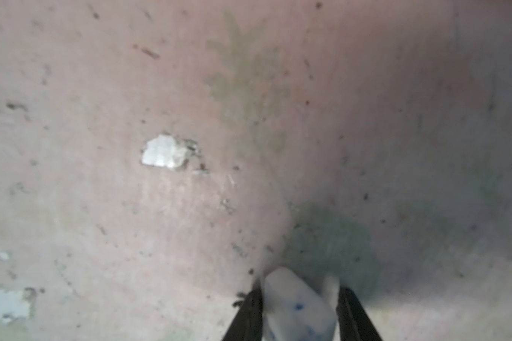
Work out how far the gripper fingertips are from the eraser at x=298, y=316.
My estimate: 1.6cm.
